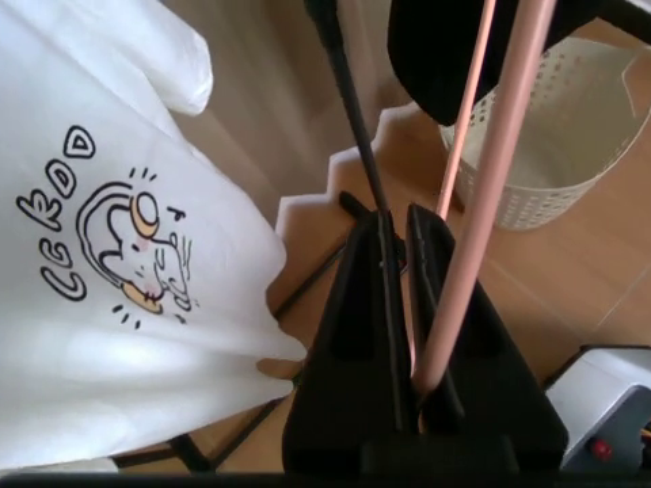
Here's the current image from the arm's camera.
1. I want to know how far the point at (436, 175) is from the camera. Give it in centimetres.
121.7 cm.
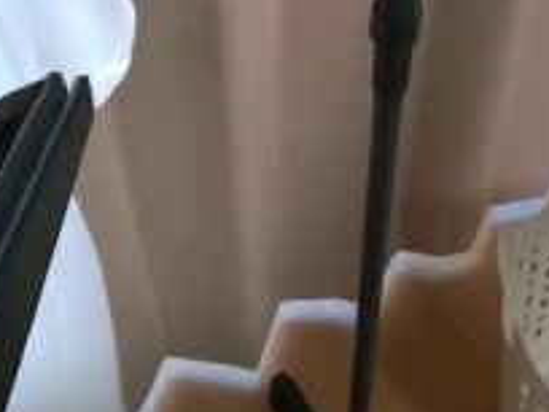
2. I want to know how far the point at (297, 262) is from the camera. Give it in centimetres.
126.4 cm.
